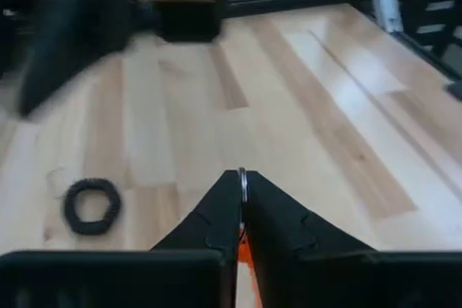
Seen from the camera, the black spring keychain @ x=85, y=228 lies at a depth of 23.8cm.
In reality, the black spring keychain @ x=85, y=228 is 4.5cm wide.
